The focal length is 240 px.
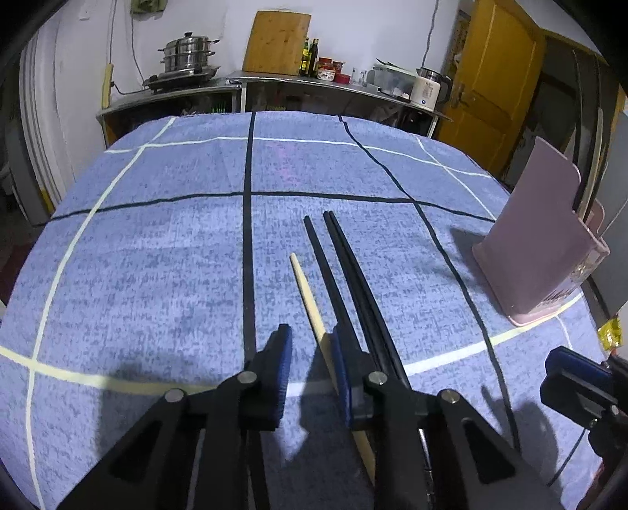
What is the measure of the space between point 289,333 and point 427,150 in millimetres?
459

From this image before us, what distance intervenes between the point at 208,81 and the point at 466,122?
148.4 centimetres

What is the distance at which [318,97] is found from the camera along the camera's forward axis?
3.776 ft

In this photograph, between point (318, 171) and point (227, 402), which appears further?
point (318, 171)

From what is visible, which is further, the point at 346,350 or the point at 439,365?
the point at 439,365

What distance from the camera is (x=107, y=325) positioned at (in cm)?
10.3

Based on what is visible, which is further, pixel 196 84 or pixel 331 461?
pixel 196 84

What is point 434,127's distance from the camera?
103.6 cm

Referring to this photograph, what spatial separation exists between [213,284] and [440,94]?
1417 millimetres

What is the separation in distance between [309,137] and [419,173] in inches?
6.54

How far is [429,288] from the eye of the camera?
161mm

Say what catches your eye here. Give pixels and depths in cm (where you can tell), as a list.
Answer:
- pale wooden chopstick [309, 302]: 14.0 cm
- steamer pot [188, 53]
- blue checked tablecloth [156, 243]: 14.8 cm
- steel counter [278, 78]: 81.7 cm
- yellow door [494, 78]

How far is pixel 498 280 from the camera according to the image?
17.2 centimetres

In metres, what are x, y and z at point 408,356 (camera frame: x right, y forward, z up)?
(0.057, 0.126, -0.051)

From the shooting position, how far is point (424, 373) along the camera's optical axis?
120 mm

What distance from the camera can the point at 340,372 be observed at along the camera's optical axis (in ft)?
0.284

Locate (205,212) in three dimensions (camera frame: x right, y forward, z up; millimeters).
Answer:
(-84, 176, 45)

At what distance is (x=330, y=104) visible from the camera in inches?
46.91
